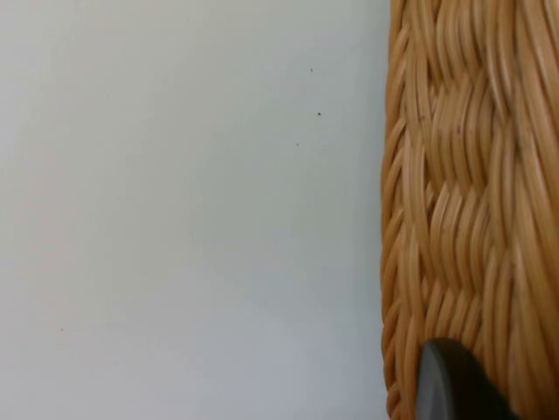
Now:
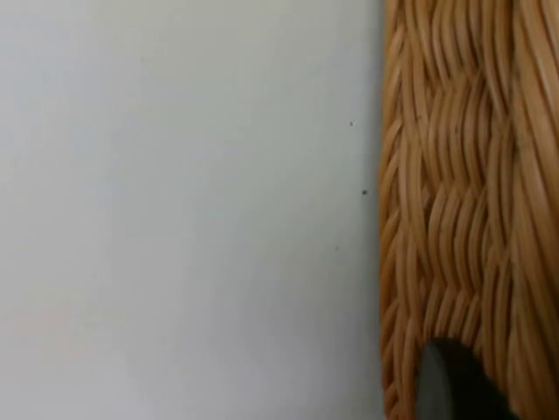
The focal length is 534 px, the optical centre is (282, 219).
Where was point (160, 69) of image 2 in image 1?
[197, 28]
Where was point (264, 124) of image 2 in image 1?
[257, 65]
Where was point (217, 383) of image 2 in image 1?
[220, 210]
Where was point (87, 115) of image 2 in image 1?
[157, 48]
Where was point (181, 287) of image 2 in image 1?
[202, 150]
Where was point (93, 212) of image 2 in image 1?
[157, 99]
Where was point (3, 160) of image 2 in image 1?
[114, 65]
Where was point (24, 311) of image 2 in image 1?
[119, 144]
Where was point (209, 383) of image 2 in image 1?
[215, 209]
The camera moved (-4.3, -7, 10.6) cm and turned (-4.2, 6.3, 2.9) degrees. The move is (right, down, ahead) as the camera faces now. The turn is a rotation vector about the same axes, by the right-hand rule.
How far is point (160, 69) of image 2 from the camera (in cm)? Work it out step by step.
In image 1: (197, 28)
Lens distortion: small
With the camera's turn undone = (197, 28) rotated by (4.2, -6.3, -2.9) degrees = (121, -17)
Parallax in y = -17 - 69 = -86 px
Pixels from centre = -17 - 219 = -236 px
Depth = (focal length * move down - pixels from centre * move ahead) / parallax = (534 * (-7) - (-236) * 10.6) / (-86) = (-3738 - (-2501.6)) / (-86) = -1236.4 / (-86) = 14.4 cm
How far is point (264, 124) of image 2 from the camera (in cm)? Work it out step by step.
In image 1: (257, 65)
Lens distortion: small
With the camera's turn undone = (257, 65) rotated by (4.2, -6.3, -2.9) degrees = (187, 22)
Parallax in y = 22 - 124 = -102 px
Pixels from centre = 22 - 219 = -197 px
Depth = (focal length * move down - pixels from centre * move ahead) / parallax = (534 * (-7) - (-197) * 10.6) / (-102) = (-3738 - (-2088.2)) / (-102) = -1649.8 / (-102) = 16.2 cm
